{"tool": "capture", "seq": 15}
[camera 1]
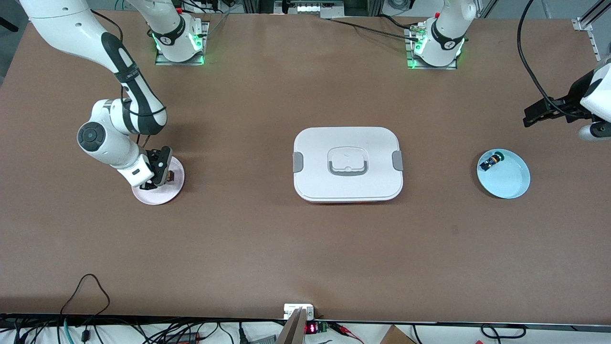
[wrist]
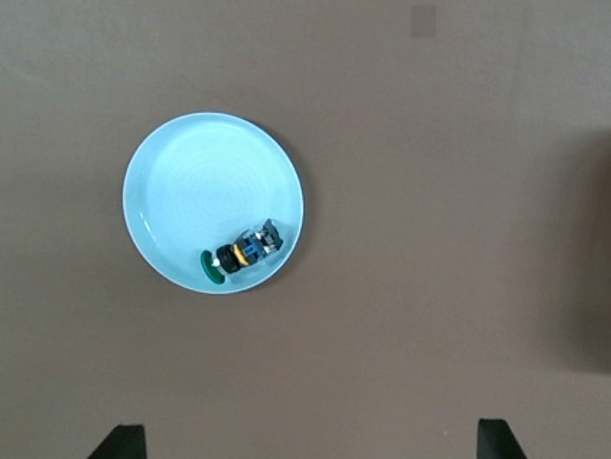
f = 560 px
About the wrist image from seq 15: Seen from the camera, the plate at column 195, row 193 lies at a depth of 0.59 m.
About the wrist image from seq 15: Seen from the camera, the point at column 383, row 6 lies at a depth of 0.53 m.
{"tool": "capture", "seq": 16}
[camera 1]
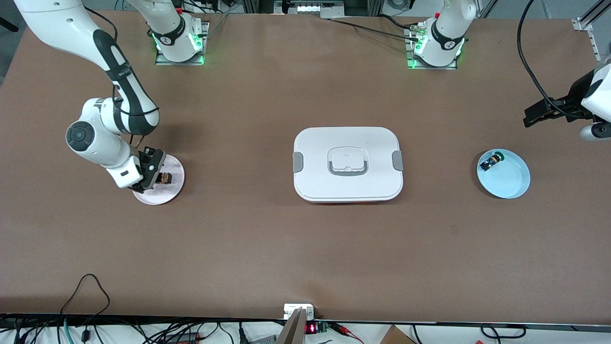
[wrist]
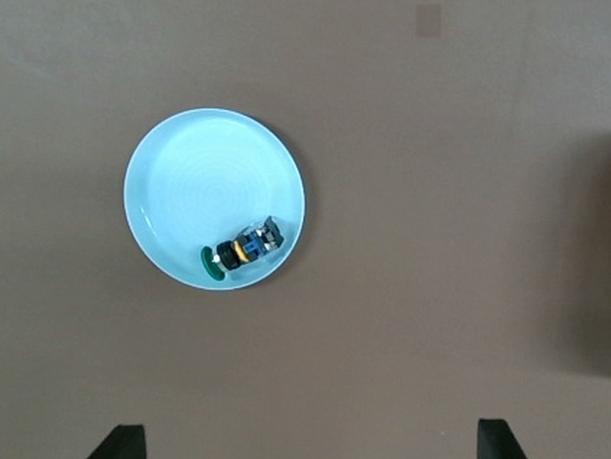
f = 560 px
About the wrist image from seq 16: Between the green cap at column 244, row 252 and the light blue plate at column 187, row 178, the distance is 0.10 m.
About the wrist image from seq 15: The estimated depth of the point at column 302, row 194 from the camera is 0.58 m.
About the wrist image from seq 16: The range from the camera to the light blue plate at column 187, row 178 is 0.59 m.
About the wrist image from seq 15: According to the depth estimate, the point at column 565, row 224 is 0.55 m from the camera.
